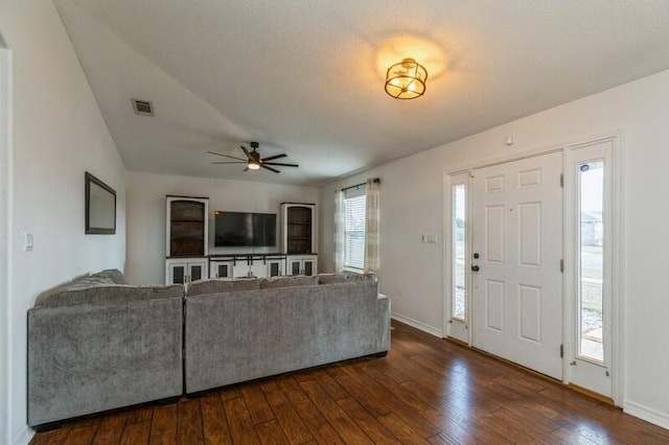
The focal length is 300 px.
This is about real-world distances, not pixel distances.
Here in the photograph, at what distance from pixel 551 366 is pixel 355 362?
1.81 m

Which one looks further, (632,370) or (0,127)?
(632,370)

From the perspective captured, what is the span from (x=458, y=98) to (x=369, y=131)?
1.19m

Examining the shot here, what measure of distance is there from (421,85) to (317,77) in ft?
3.22

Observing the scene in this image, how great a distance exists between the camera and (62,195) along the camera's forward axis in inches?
92.9

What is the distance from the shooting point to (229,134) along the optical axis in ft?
14.0

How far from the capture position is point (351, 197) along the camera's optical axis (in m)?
6.00

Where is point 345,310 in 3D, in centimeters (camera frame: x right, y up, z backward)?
(11, -88, -302)

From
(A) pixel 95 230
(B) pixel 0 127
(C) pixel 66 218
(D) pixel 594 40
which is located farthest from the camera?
(A) pixel 95 230

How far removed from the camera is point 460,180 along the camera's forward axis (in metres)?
3.73

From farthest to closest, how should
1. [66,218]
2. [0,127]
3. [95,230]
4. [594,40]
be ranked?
[95,230]
[66,218]
[594,40]
[0,127]

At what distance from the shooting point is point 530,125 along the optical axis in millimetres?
2982

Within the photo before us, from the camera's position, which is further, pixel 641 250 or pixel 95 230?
pixel 95 230

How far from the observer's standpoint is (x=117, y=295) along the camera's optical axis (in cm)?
219

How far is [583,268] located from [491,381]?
127cm

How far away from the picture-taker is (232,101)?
343cm

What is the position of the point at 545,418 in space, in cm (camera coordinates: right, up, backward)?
(152, -141, -219)

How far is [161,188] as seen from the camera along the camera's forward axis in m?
5.91

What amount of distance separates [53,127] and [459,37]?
298 cm

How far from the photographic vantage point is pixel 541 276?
2.90 metres

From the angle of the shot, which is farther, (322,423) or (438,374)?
(438,374)

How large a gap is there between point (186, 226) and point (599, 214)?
240 inches

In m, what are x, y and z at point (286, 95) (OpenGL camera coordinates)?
(-0.49, 1.31, -3.13)
